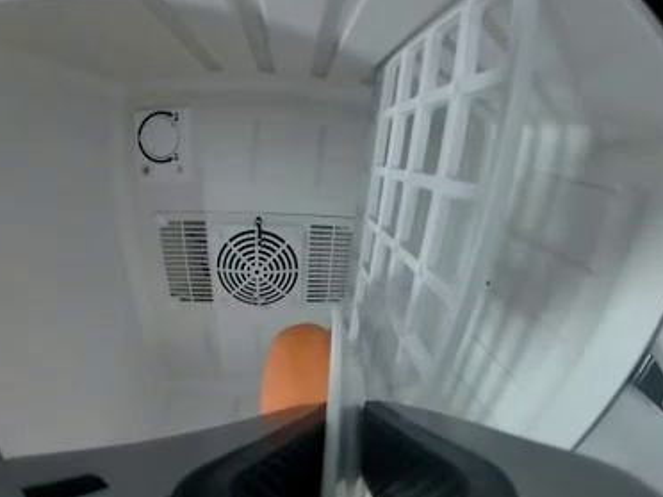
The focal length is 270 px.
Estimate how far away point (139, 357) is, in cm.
24.4
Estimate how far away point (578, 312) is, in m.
0.172
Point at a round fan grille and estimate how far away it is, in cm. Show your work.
Pixel: (253, 264)
Opposite edges: (235, 233), (279, 300)
Size in pixels = √((279 − 235)² + (300 − 233)²) = 80 px
True size ≈ 8.1 cm
Distance from the camera = focal length × true size ÷ size in pixels = 270 × 8.1 ÷ 80 = 27.3 cm
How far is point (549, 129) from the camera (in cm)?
18.5
